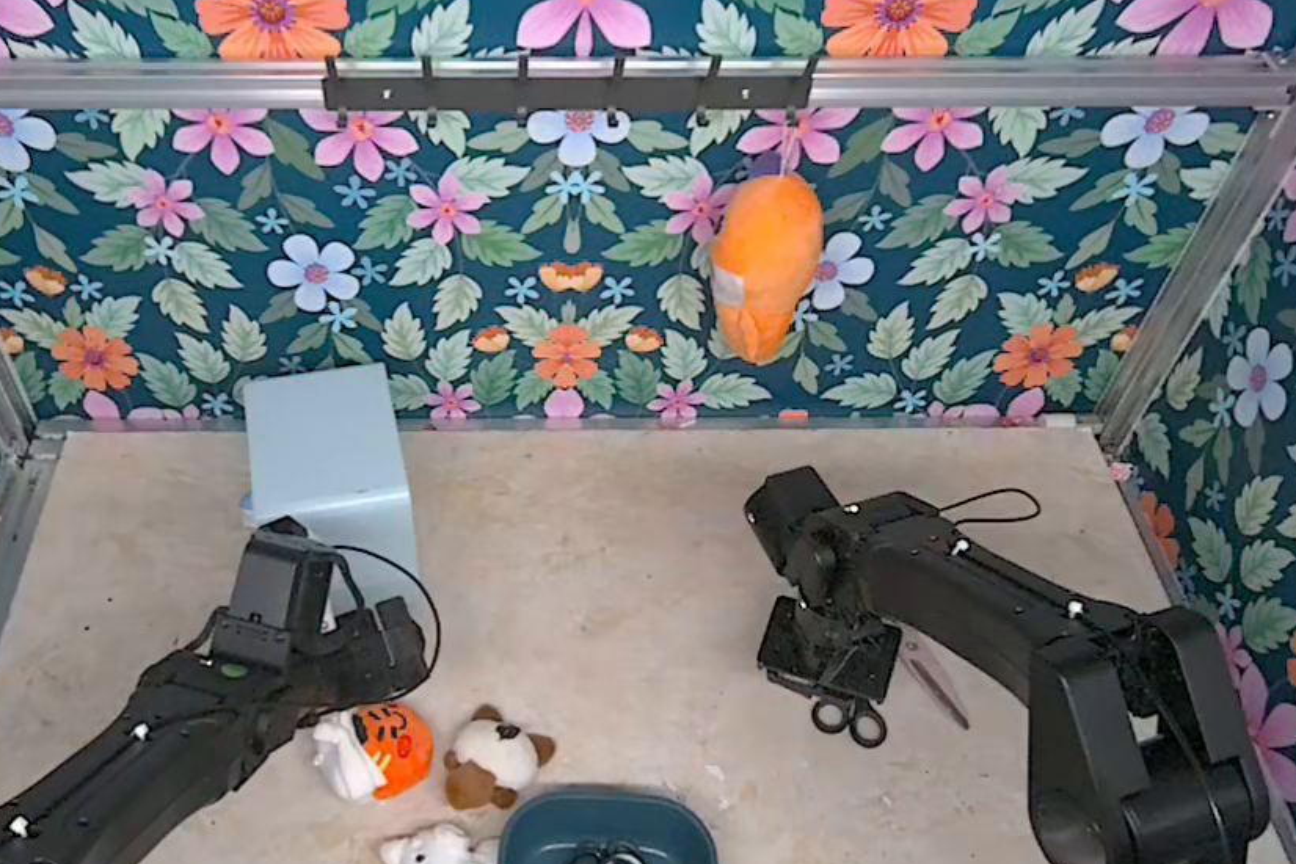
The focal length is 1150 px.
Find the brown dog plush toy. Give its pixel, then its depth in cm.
(490, 761), 94.6 cm
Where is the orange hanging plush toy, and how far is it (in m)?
(769, 232), 0.985 m
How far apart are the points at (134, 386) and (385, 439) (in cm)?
38.4
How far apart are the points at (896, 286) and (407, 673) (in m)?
0.651
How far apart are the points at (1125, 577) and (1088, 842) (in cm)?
64.0
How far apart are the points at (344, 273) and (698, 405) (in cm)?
40.5
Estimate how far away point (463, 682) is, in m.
1.034
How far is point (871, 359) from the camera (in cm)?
121.3
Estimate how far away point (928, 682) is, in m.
1.026
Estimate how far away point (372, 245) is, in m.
1.101
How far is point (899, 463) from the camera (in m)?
1.222
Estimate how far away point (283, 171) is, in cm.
103.7
